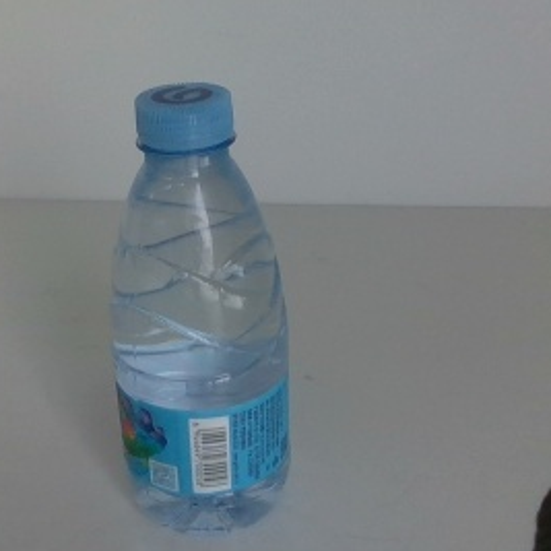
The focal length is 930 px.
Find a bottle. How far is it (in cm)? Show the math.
Pixel: (199, 331)
Endpoints: (188, 83), (208, 530)
Span in the image = sqrt((208 - 188)**2 + (530 - 83)**2) = 447 px
True span ~ 16.5 cm
Distance = focal length * true span / span in the image = 930 * 16.5 / 447 = 34.3 cm
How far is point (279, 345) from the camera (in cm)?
33.7
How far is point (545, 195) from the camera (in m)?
0.622
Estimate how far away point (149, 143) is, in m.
0.309
